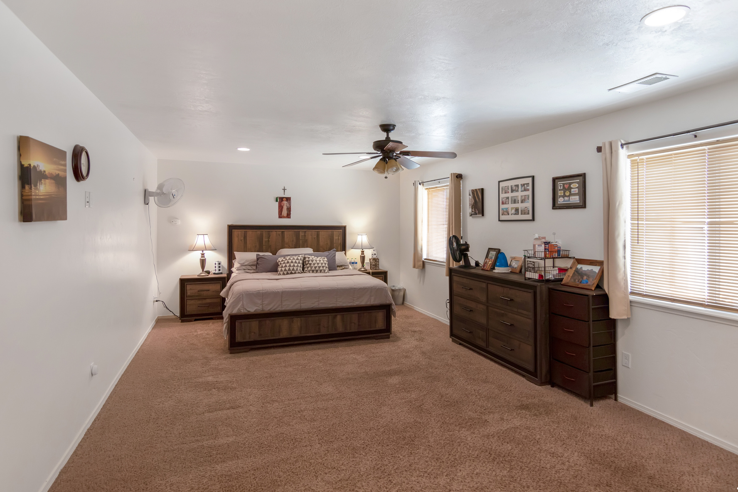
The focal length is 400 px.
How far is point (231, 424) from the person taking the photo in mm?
2879

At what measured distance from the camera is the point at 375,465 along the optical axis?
239 centimetres

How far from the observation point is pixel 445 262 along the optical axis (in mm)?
5833

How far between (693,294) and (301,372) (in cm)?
328

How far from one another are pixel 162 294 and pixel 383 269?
3552 mm

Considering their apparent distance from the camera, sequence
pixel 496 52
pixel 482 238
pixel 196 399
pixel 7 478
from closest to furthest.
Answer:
pixel 7 478, pixel 496 52, pixel 196 399, pixel 482 238

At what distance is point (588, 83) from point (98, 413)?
4233mm

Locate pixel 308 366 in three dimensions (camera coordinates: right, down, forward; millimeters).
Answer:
(-611, 1219, 4074)

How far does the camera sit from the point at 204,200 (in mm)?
6190

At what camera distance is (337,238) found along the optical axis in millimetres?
6857

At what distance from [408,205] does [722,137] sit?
4657mm

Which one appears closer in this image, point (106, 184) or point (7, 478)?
point (7, 478)

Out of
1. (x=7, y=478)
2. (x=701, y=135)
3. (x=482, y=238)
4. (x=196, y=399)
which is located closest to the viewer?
(x=7, y=478)

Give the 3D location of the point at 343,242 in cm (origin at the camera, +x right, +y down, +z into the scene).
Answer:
(-44, -6, 689)

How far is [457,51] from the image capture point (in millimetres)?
2243

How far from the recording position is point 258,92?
116 inches

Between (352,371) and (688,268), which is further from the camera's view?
(352,371)

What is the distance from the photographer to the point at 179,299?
5.84m

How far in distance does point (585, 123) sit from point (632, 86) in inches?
36.7

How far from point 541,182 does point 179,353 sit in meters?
4.30

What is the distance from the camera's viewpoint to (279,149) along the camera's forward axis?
5093mm

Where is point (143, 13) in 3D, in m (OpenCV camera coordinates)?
(-1.04, -1.07, 1.85)

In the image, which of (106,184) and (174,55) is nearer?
(174,55)
